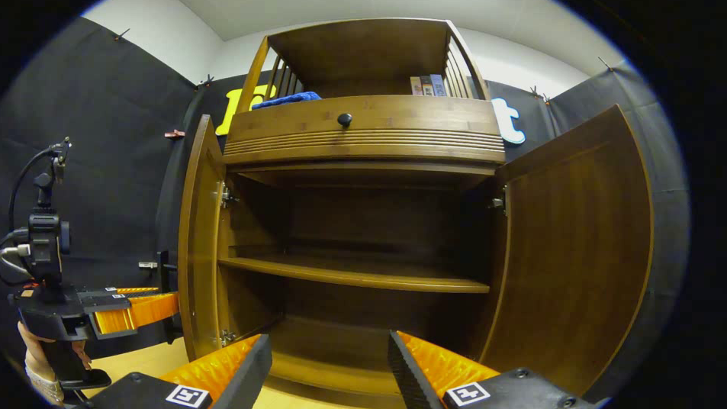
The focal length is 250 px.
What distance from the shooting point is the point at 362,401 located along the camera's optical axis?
0.422 meters

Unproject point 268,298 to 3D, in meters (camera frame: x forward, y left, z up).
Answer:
(0.678, 0.297, -0.338)

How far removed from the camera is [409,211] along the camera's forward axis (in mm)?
794

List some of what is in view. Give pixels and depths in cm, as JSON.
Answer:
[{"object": "inner shelf", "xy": [355, 274], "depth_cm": 43.6}, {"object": "small round knob", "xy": [343, 119], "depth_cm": 42.3}]

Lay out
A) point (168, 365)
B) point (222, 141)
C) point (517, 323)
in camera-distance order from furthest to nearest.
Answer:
1. point (222, 141)
2. point (168, 365)
3. point (517, 323)

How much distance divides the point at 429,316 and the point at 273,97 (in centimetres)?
100.2

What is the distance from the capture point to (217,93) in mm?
1061

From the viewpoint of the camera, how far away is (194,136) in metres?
0.995

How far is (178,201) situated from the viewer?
2.973 feet

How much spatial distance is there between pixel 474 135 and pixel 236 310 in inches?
26.89

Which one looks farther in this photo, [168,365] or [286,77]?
[286,77]

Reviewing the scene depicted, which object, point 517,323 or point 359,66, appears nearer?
point 517,323

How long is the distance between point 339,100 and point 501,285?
0.481 metres

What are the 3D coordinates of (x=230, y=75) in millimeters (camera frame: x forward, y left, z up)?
(1216, 814, 994)

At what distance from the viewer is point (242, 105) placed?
54.0 cm

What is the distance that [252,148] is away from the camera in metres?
0.465

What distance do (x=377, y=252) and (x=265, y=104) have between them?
605 mm

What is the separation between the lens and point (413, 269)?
21.62 inches
